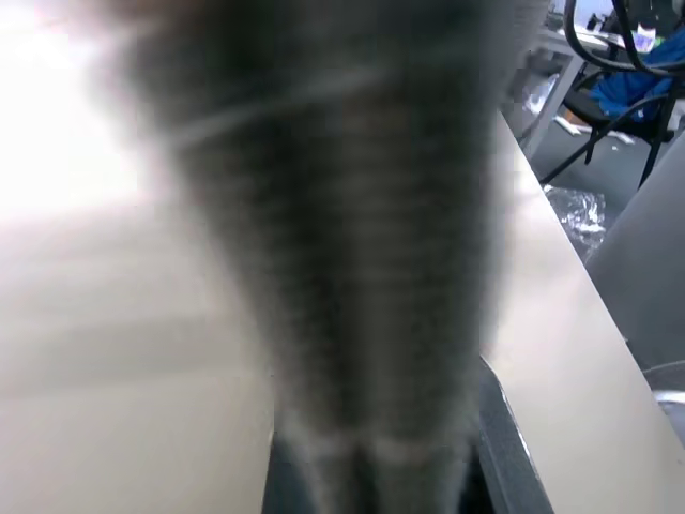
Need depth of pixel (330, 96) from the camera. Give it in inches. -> 2.6
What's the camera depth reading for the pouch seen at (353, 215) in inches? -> 2.9
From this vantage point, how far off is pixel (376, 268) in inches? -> 2.9
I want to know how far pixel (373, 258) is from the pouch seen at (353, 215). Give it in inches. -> 0.3
